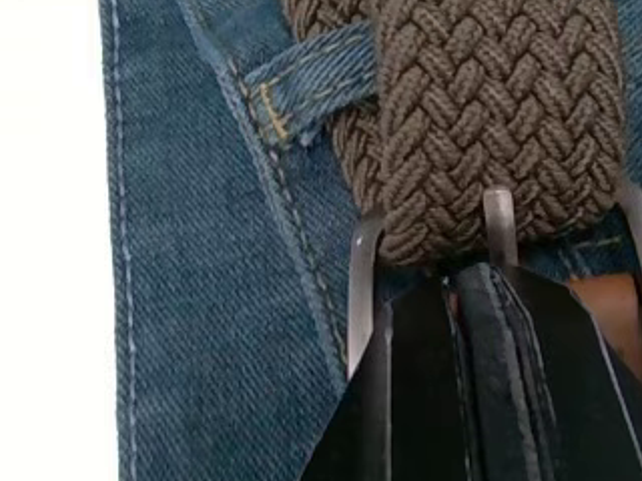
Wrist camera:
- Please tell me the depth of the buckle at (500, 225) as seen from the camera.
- 8.9 centimeters
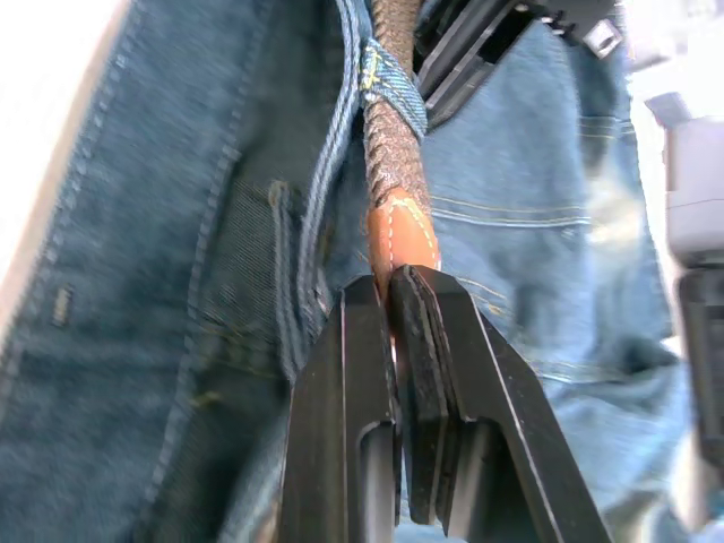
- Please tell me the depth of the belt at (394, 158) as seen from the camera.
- 10.6 centimeters
